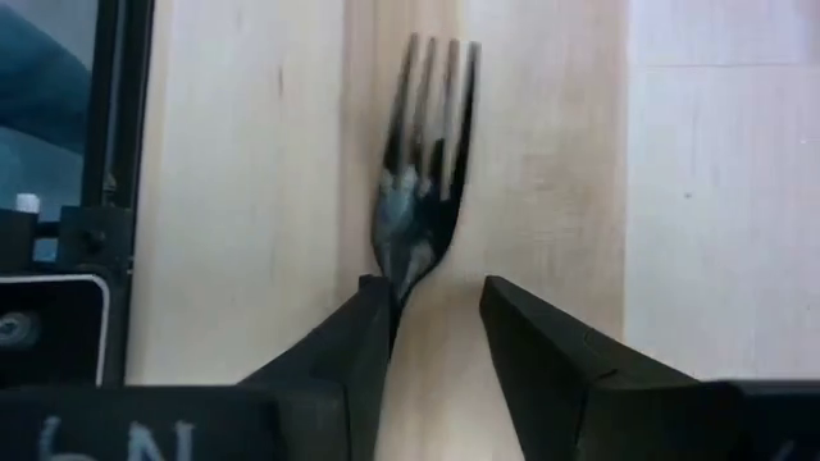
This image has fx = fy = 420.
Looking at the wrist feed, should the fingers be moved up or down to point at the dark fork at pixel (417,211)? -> Up.
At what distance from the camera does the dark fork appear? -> Approximately 97 mm.
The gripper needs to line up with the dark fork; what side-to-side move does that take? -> Left by 8 mm.
